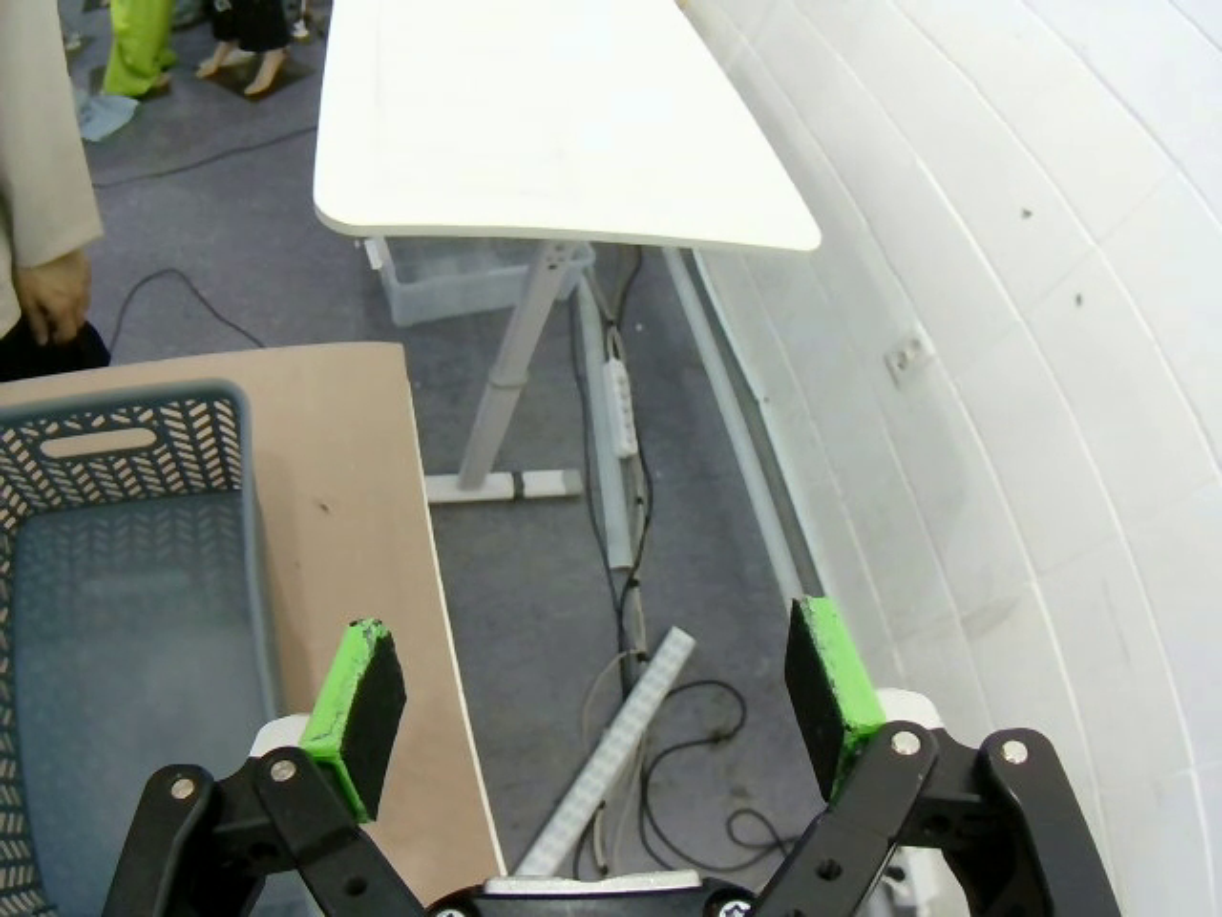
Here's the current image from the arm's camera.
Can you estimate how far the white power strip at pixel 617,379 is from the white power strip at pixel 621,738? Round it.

85 centimeters

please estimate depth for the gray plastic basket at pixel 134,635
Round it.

37 centimeters

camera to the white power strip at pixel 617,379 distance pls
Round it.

169 centimeters

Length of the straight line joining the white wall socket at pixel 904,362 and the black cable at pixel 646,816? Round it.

104 centimeters

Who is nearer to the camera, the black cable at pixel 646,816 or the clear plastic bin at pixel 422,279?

The black cable

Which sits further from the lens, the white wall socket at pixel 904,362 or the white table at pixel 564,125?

The white wall socket

